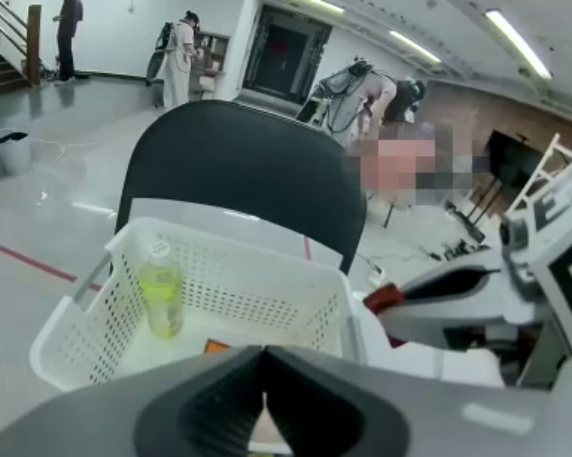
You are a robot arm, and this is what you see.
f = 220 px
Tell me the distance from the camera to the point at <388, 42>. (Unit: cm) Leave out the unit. 418.0
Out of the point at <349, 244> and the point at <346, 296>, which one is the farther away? point at <349, 244>
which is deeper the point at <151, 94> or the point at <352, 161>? point at <151, 94>
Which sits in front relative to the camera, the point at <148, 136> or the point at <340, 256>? point at <148, 136>
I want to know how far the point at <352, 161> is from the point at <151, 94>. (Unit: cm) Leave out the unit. 402.7
